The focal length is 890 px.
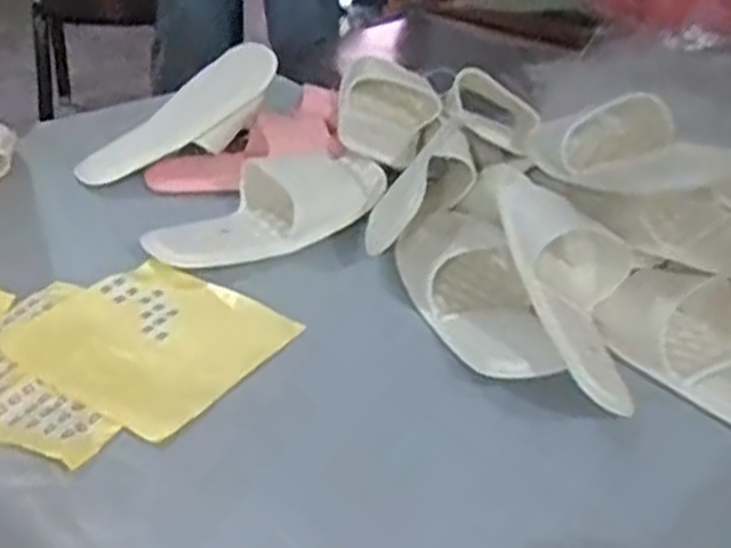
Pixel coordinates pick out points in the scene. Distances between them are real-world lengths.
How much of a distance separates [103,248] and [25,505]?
0.332 metres

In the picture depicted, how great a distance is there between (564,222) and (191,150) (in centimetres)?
41.8

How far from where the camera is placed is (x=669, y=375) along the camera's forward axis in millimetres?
675

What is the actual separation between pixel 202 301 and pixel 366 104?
0.365 metres

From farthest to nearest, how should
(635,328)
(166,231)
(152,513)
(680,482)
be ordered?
(166,231)
(635,328)
(680,482)
(152,513)

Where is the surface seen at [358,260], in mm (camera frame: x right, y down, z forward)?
(-7, -11, 768)

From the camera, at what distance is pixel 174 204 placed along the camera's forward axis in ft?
2.791

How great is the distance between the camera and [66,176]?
2.952ft

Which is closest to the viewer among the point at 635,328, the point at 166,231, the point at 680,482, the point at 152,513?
the point at 152,513

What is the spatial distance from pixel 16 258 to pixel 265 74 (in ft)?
1.087

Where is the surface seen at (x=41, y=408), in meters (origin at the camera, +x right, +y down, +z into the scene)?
(-0.216, 0.089, 0.585)

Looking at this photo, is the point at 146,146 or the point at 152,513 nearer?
the point at 152,513

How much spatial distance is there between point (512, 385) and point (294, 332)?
0.559 ft

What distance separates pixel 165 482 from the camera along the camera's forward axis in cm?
55.3

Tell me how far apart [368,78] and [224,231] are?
302 mm

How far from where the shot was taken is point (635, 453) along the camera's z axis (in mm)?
630

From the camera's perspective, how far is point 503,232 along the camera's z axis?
714 millimetres

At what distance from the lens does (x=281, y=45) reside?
2.487m

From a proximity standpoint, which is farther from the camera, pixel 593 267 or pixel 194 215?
pixel 194 215

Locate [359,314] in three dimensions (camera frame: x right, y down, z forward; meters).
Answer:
(-0.005, 0.033, 0.726)

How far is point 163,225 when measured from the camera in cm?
82.4

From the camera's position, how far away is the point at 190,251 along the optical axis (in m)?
0.784

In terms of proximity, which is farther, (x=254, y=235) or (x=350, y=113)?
(x=350, y=113)
